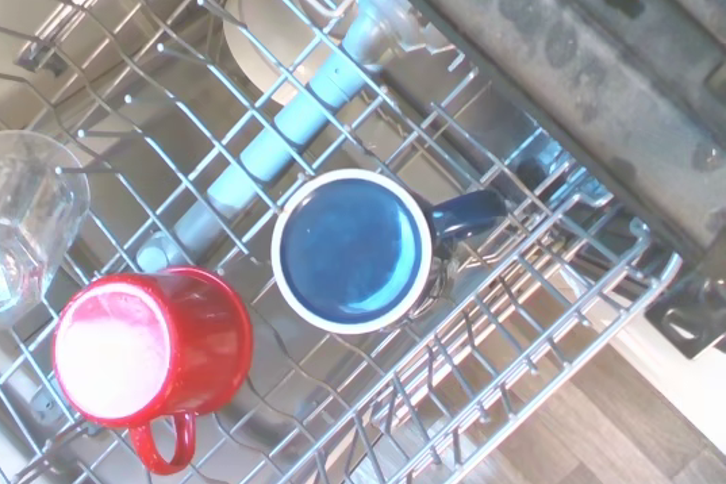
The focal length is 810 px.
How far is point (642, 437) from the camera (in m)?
1.080
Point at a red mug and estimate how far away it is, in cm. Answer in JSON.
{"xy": [154, 346], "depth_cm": 41.5}
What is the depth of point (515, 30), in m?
0.292
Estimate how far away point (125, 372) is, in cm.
41.9
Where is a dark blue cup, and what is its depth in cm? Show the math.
Position in the image: (354, 250)
Edges: (371, 330), (395, 181)
Span in the image = sqrt((395 - 371)^2 + (330 - 181)^2) = 151 px
Physical span ≈ 7.6 cm
Distance from the camera = focal length * physical span / span in the image = 810 * 7.6 / 151 = 40.8 cm
